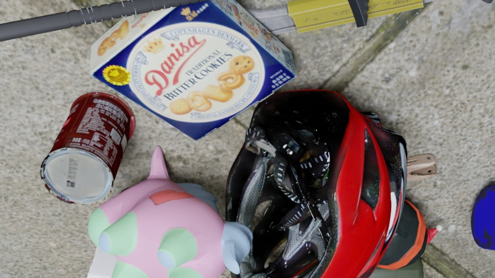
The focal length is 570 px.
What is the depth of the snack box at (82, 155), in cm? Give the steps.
Opposite edges: (116, 95), (64, 201)
Physical size ≈ 12.5 cm
Apparent size = sqrt((116 - 64)^2 + (201 - 95)^2) = 118 px
Distance from the camera = focal length * physical size / apparent size = 570 * 12.5 / 118 = 60.4 cm
